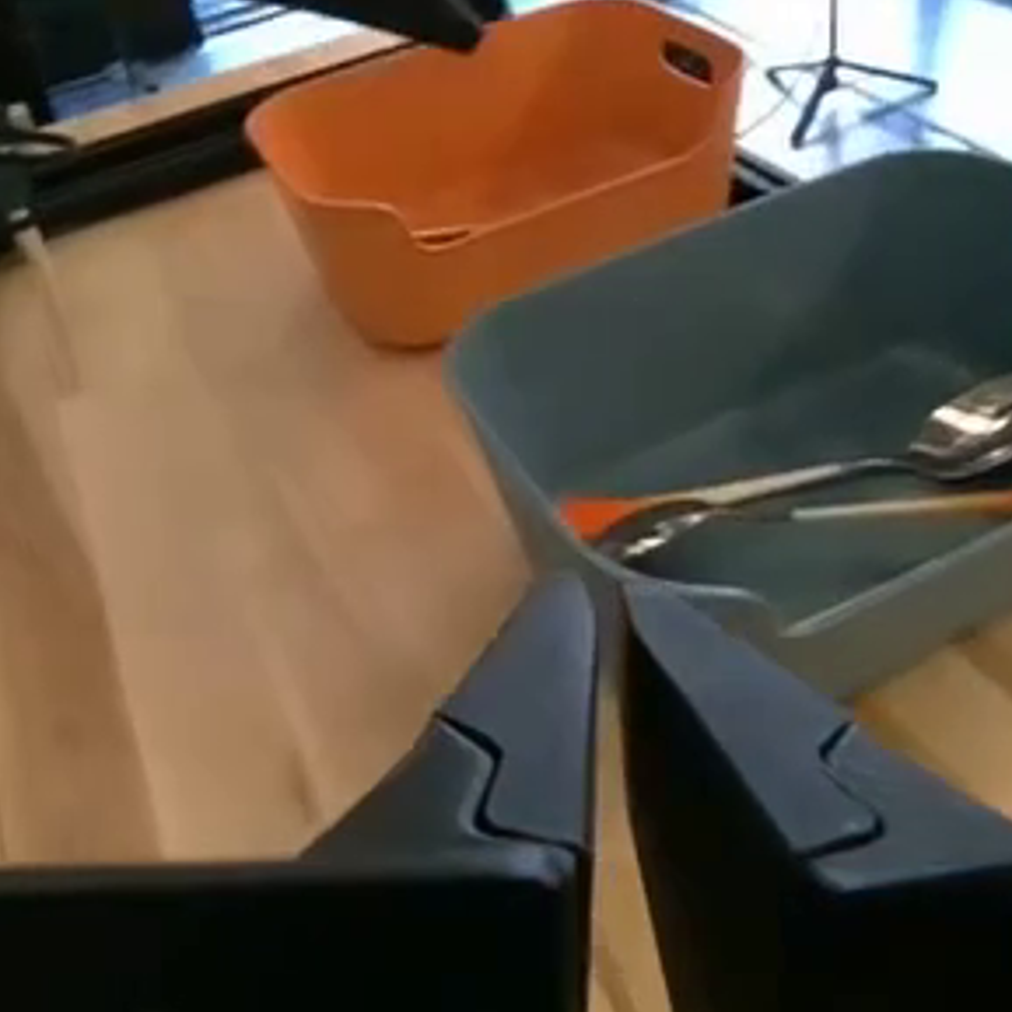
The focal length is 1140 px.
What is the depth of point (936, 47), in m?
2.735
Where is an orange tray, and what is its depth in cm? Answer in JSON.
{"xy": [484, 166], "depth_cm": 58.4}
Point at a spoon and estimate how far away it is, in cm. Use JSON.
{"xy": [992, 425], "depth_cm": 36.5}
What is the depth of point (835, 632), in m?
0.282
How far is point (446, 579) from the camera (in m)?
0.380
